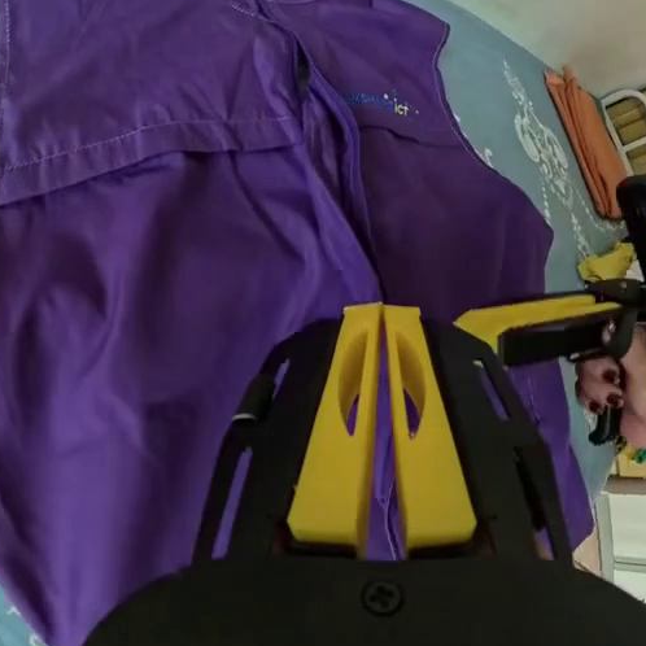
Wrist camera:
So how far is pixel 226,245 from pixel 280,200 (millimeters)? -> The distance is about 64 millimeters.
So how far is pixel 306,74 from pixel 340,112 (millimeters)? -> The distance is about 57 millimeters.
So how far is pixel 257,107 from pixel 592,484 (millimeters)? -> The distance is about 839 millimeters.
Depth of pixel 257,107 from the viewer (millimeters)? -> About 286 millimeters from the camera.
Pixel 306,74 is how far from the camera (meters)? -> 0.321 meters.
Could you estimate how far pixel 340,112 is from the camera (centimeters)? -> Approximately 32.3 centimeters.
